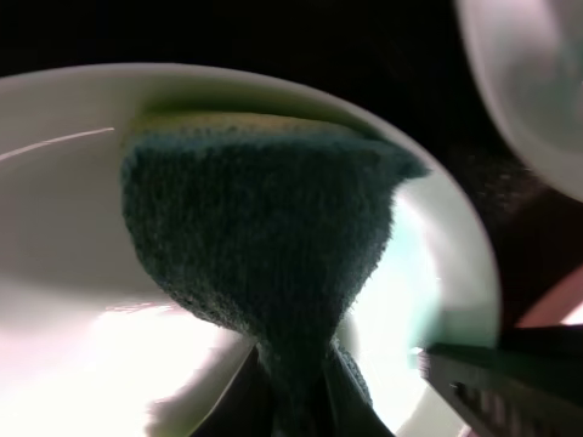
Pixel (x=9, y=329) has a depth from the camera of 9.9 centimeters.
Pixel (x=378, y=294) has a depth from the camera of 12.7 centimeters.
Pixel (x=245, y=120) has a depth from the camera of 8.1 centimeters.
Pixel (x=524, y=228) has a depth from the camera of 12.9 centimeters.
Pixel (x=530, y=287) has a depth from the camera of 14.2 centimeters.
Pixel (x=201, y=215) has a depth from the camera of 7.9 centimeters.
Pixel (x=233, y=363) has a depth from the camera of 11.7 centimeters.
